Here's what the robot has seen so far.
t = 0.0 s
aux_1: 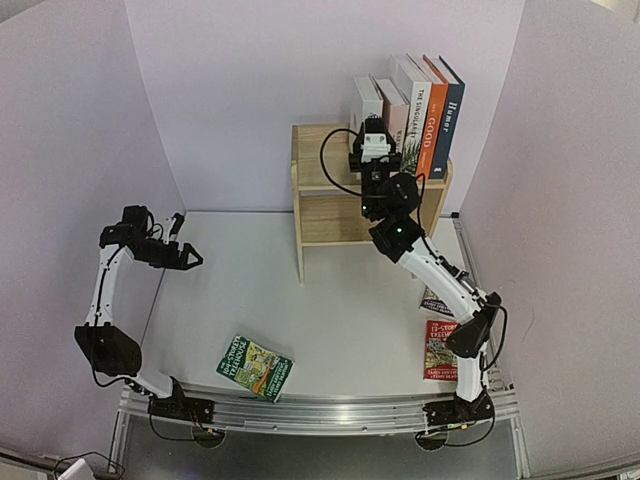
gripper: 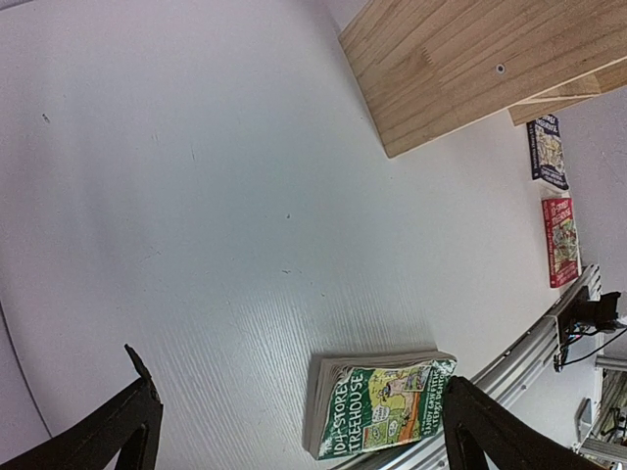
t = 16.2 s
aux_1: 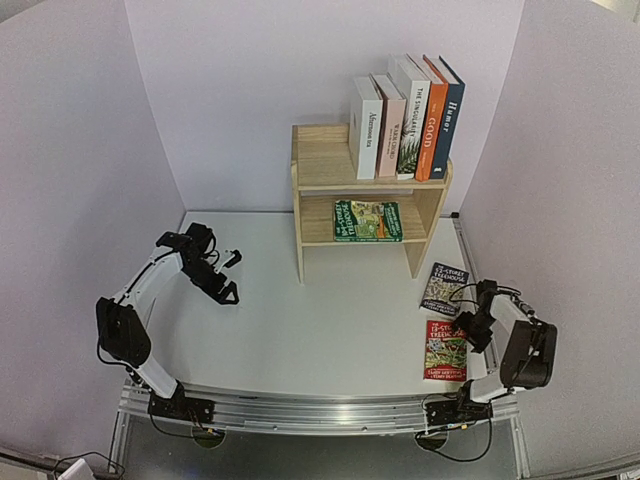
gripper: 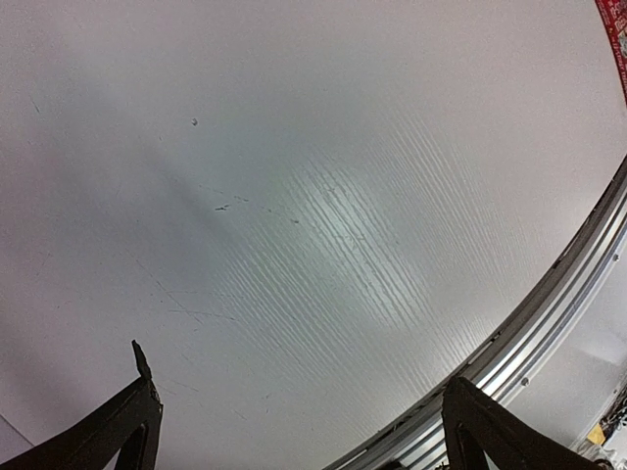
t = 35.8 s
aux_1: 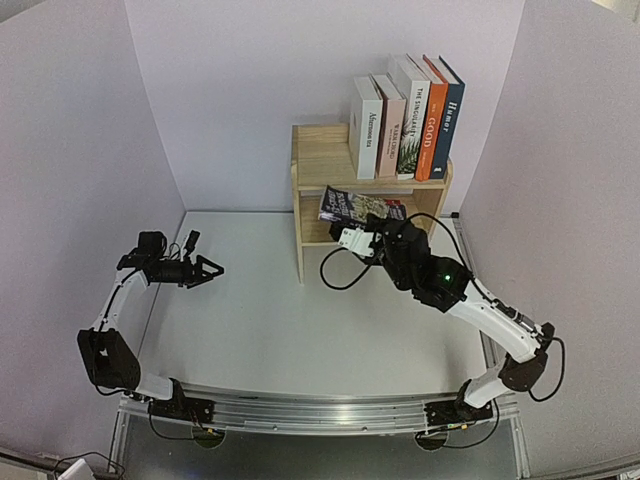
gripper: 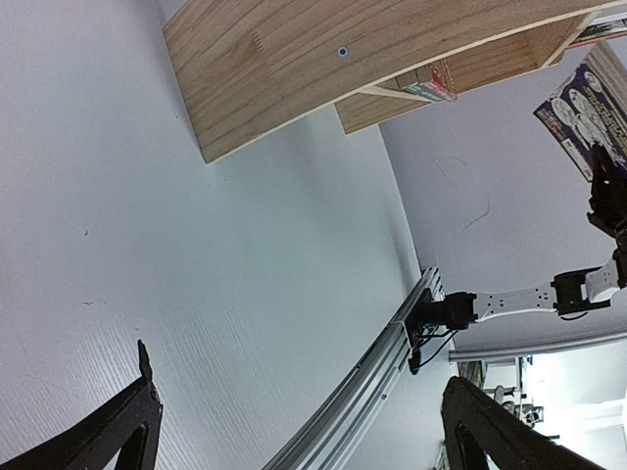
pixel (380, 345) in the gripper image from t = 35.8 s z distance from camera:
620mm
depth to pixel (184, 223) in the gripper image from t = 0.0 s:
332mm
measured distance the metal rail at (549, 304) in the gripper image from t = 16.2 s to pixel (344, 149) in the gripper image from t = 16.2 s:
311mm
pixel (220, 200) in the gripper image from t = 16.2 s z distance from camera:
225mm
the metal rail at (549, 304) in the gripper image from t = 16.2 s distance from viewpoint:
320mm
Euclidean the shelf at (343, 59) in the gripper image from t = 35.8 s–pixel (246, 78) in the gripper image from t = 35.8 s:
109mm
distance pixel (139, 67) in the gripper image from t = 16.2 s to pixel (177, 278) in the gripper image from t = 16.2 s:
153mm
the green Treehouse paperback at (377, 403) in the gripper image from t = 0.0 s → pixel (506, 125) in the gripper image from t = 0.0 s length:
576mm
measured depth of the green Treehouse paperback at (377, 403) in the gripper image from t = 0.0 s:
364mm
